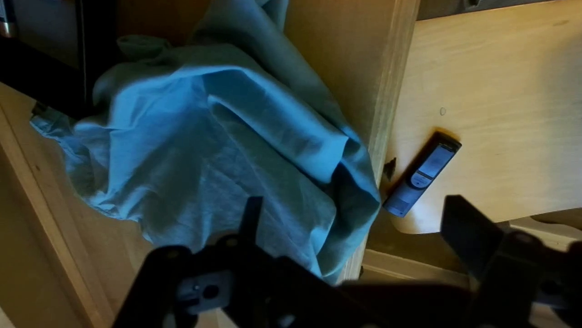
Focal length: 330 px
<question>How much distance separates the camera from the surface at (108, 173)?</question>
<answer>It's about 33.0cm away.</answer>
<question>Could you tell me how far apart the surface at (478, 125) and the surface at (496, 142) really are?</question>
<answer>Best guess: 4.5cm.</answer>
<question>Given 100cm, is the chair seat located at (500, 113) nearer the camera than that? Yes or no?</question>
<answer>Yes</answer>
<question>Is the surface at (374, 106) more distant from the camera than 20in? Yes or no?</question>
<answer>No</answer>
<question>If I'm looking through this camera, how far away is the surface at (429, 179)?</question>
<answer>63.2cm or so.</answer>
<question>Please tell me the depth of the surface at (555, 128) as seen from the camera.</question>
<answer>Depth: 55.4cm.</answer>
